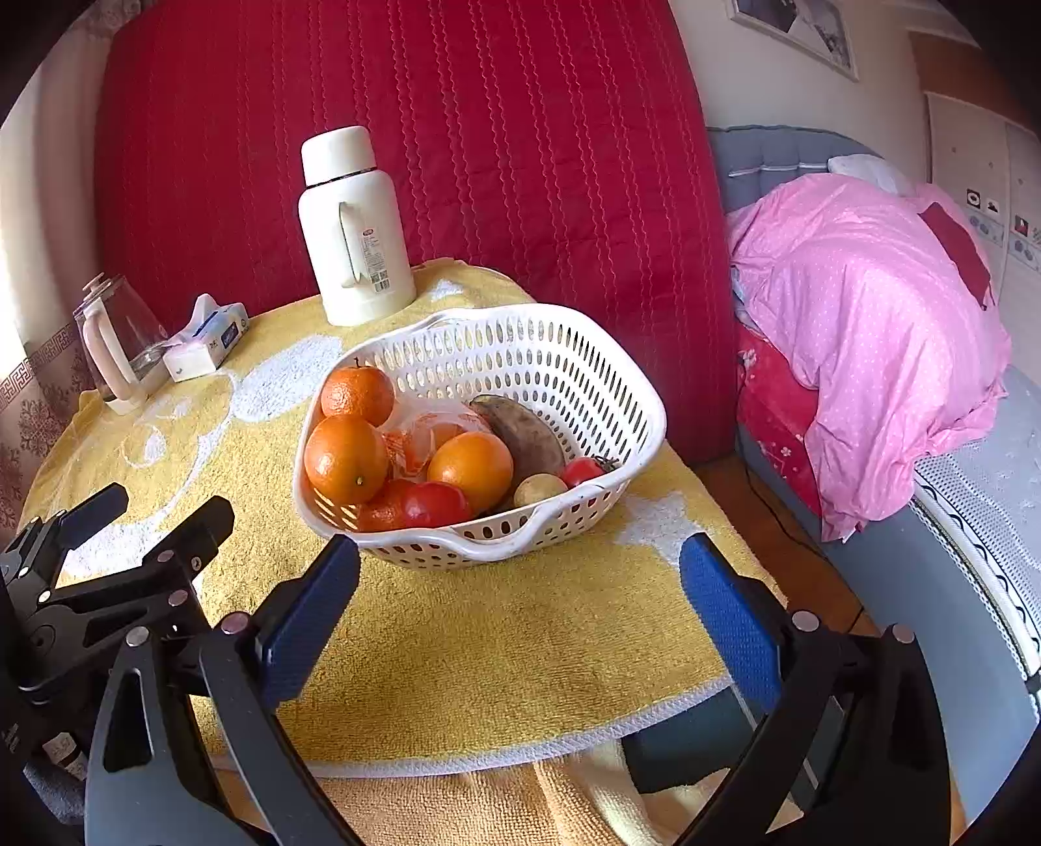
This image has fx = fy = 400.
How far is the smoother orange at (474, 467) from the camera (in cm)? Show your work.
Real span ≈ 3.5 cm
Edges: (443, 444), (506, 491)
Span in pixels = √((506 - 443)² + (491 - 444)²) = 79 px
Distance from the camera = focal length × real span / span in pixels = 400 × 3.5 / 79 = 17.7 cm
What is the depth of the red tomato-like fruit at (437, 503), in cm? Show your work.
Real span ≈ 2.5 cm
Edges: (402, 509), (466, 499)
Span in pixels = √((466 - 402)² + (509 - 499)²) = 65 px
Distance from the camera = focal length × real span / span in pixels = 400 × 2.5 / 65 = 15.4 cm
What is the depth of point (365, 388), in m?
0.191
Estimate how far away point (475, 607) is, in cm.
17.5
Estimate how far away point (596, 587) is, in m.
0.179
